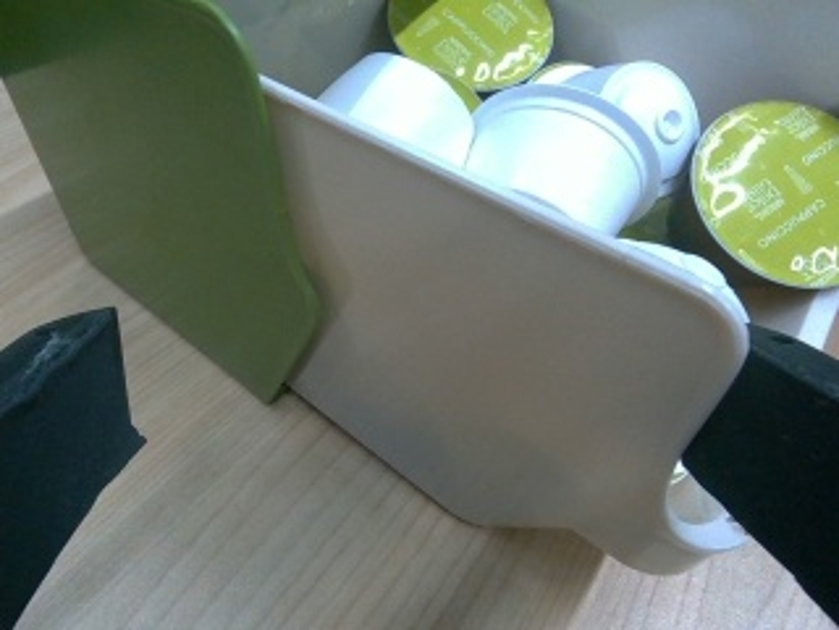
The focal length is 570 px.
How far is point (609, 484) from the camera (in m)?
0.098
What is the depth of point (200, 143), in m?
0.126
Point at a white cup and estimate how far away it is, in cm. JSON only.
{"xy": [389, 93], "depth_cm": 14.9}
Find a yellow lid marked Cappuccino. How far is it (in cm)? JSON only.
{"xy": [793, 185], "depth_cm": 15.3}
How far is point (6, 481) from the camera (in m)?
0.062
